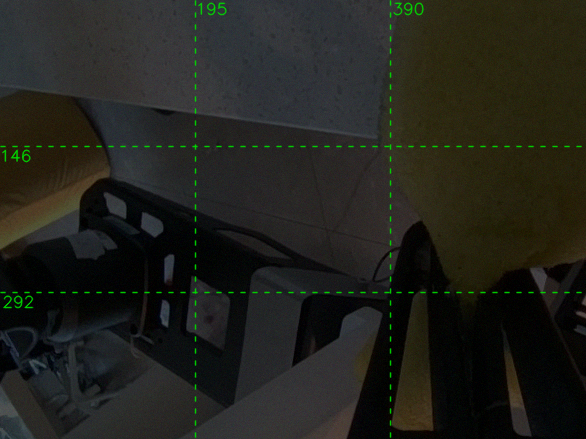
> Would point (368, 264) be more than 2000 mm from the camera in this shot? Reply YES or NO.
NO
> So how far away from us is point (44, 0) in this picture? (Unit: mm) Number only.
500
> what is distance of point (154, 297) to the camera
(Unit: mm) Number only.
594
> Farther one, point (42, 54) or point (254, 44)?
point (42, 54)
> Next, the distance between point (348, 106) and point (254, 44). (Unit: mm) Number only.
69
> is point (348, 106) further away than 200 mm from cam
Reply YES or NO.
YES
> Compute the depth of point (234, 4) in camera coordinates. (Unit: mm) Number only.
375
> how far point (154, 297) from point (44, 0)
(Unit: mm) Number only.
249
